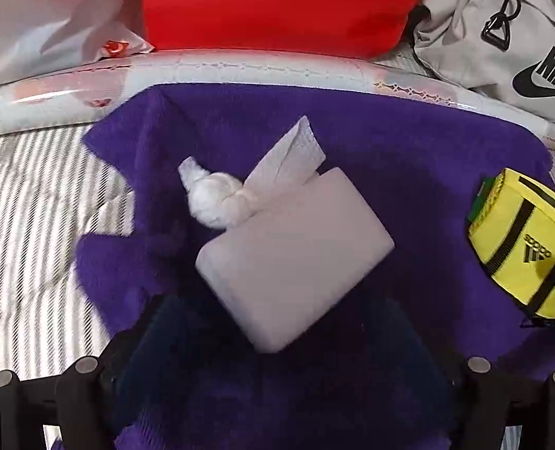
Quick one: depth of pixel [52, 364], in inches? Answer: ~5.0 in
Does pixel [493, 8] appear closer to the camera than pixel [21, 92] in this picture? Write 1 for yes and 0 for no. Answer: 0
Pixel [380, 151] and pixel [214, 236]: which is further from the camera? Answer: pixel [380, 151]
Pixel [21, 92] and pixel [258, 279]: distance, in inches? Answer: ~7.6 in
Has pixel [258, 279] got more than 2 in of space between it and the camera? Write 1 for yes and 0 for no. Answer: 1
